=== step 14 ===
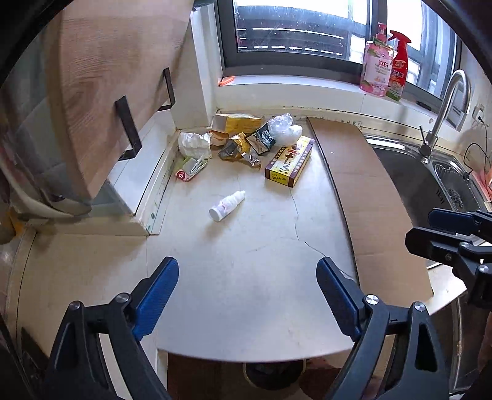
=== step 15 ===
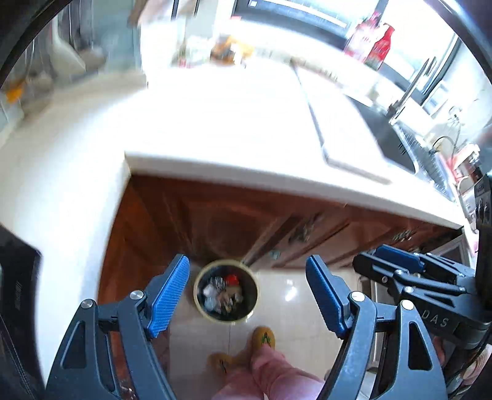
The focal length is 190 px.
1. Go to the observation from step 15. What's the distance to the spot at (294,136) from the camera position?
Its depth is about 27.3cm.
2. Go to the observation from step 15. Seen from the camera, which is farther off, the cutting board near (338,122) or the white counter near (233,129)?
The cutting board sits farther back.
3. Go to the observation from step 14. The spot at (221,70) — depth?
Approximately 47.7cm.
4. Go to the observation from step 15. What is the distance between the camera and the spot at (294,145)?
It's roughly 26.1cm from the lens.
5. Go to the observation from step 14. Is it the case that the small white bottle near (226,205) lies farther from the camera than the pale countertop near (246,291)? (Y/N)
Y
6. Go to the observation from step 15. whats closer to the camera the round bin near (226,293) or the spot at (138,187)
Pretty sure it's the spot at (138,187).
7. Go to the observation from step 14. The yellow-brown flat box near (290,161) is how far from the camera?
34.8cm, roughly.
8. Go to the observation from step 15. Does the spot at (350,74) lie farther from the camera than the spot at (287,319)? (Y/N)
N
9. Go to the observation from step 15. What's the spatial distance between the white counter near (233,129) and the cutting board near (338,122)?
Around 22.3cm, point to point.
